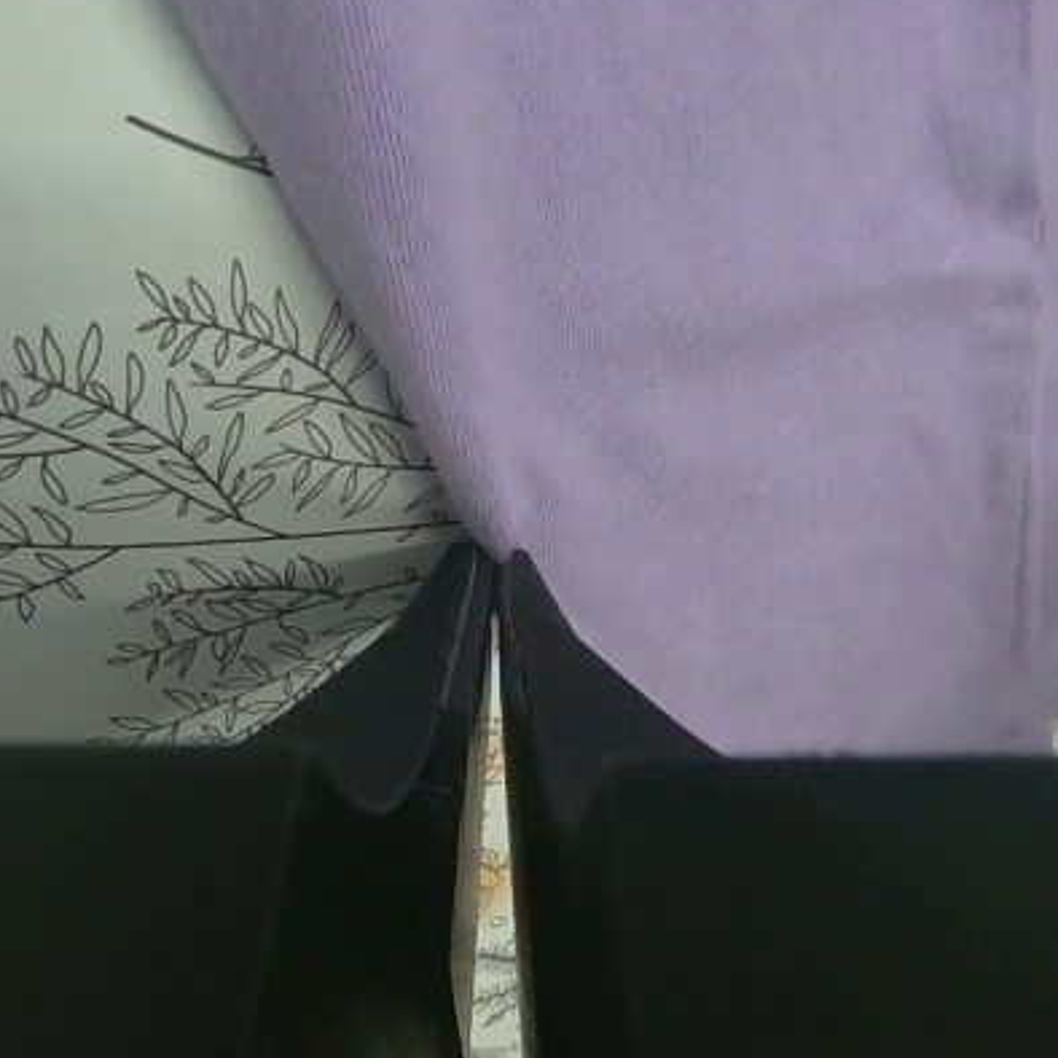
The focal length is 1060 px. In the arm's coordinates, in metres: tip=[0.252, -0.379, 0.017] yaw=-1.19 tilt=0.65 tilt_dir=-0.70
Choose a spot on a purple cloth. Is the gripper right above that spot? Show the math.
Purple cloth: pixel (758, 159)
Spot straight below the gripper: (477, 564)
Gap right in the image ≈ 0.043 m
Gap up in the image ≈ 0.052 m
Image right, in the arm's axes = (cos(yaw), sin(yaw)) = (cos(-1.19), sin(-1.19)) = (0.372, -0.928)
Image up, in the arm's axes = (-sin(yaw), cos(yaw)) = (0.928, 0.372)
Move = gap right · image right + gap up · image up = 0.043 · (0.372, -0.928) + 0.052 · (0.928, 0.372) = (0.064, -0.021) m
Target = tip + move = (0.252, -0.379) + (0.064, -0.021) = (0.316, -0.400) m
Distance to move = √(0.064² + (-0.021)²) = 0.067 m
Lined up (within 0.02 m)? 0.067 ≥ 0.02, so no
